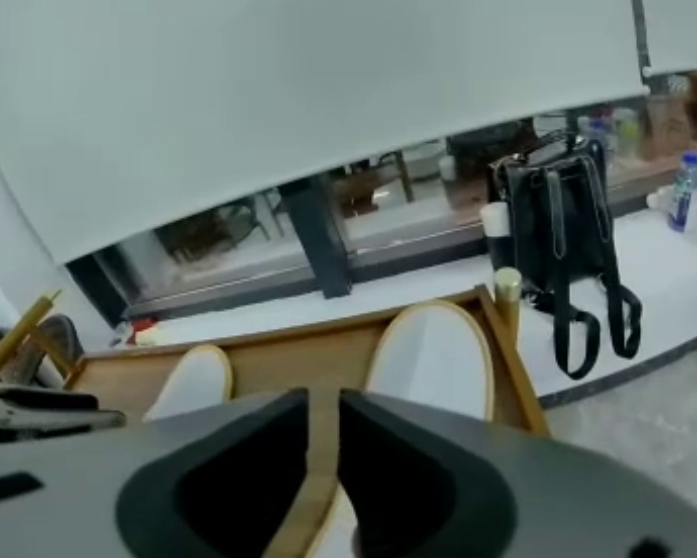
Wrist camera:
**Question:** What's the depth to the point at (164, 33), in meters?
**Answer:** approximately 0.422 m

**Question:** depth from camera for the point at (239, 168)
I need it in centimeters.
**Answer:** approximately 59.8 cm

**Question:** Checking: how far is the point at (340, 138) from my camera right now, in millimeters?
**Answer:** approximately 561 mm

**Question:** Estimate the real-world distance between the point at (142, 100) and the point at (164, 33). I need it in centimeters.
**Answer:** approximately 15.2 cm

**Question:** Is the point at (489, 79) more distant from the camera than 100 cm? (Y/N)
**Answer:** N

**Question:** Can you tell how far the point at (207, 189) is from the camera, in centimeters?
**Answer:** approximately 62.5 cm

